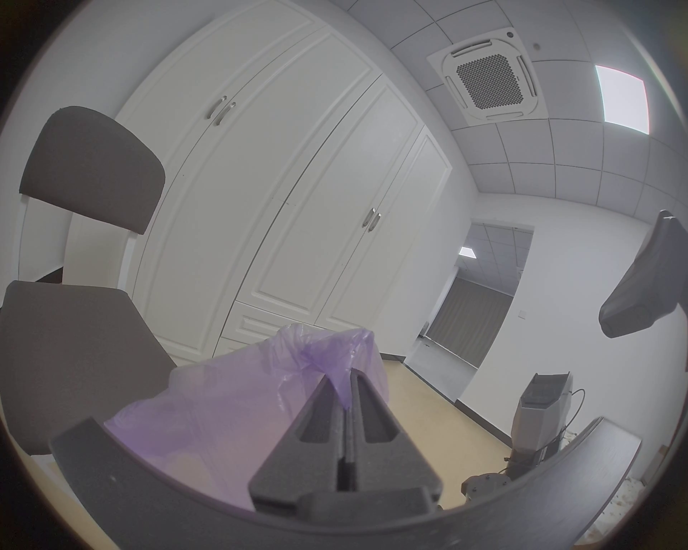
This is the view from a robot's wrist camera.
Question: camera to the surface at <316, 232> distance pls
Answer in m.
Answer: Around 0.782 m

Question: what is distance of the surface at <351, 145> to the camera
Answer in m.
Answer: Around 0.728 m

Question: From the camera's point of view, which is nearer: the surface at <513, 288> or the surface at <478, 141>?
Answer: The surface at <478, 141>

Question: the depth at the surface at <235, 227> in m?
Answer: Around 0.614 m

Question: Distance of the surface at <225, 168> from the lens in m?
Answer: Around 0.530 m

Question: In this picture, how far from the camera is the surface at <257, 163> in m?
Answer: Around 0.580 m

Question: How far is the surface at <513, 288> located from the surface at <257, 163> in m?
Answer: Around 6.210 m

